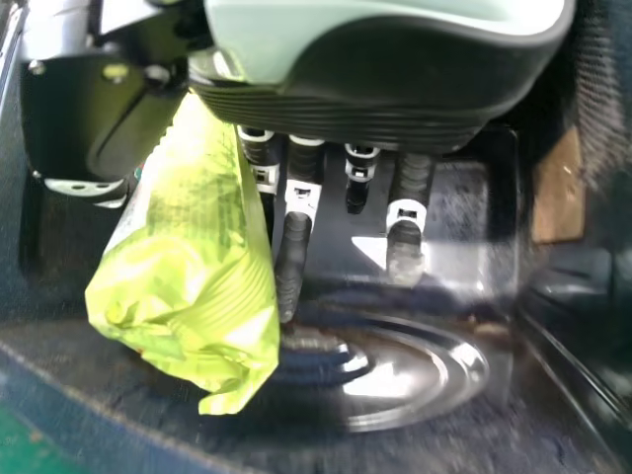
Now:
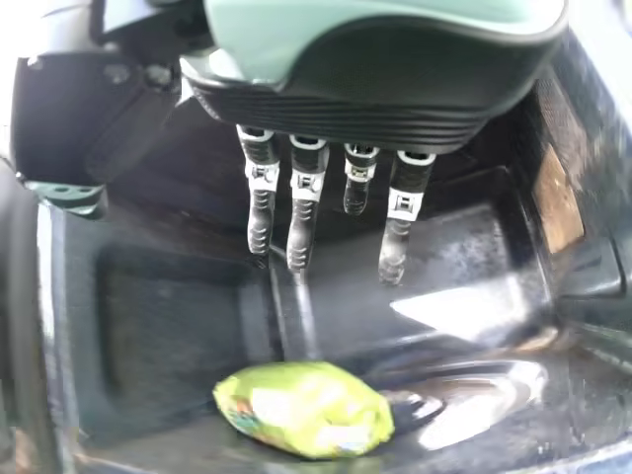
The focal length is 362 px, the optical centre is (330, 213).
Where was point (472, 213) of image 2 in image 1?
[463, 168]
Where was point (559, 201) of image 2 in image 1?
[561, 190]
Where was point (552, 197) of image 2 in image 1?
[555, 183]
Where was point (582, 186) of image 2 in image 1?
[597, 185]
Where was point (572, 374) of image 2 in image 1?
[513, 383]
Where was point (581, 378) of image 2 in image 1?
[520, 394]
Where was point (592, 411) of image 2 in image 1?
[522, 452]
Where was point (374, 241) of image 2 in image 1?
hidden
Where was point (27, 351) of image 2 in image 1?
out of view
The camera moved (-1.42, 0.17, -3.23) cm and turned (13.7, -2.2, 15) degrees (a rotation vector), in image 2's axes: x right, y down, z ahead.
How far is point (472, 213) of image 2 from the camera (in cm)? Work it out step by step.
Same point in image 1: (463, 168)
Lens distortion: too large to triangulate
Estimated depth ≈ 38.9 cm
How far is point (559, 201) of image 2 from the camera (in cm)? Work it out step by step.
Same point in image 1: (561, 190)
Lens distortion: too large to triangulate
Estimated depth ≈ 20.8 cm
